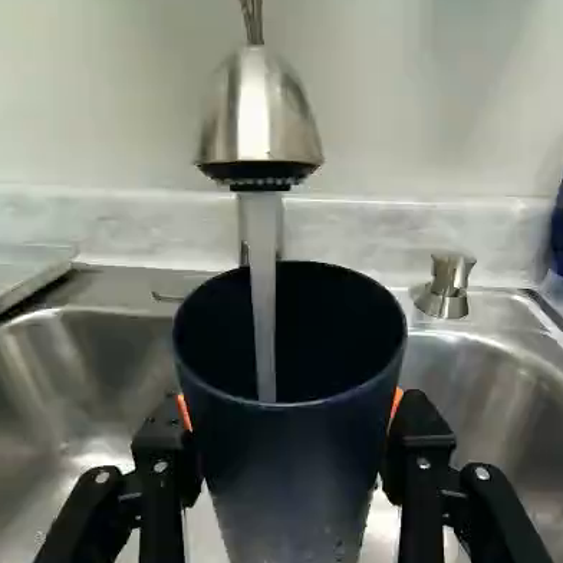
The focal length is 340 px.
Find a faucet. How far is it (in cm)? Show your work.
Location: (443, 296)
Edge pixels: (439, 318), (447, 254)
Span in the image = √((447 − 439)² + (318 − 254)²) = 64 px
True span ≈ 6.5 cm
Depth = focal length × true span / span in the image = 340 × 6.5 / 64 = 34.5 cm
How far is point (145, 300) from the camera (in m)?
0.389
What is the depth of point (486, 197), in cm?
39.9
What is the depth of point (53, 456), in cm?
40.3
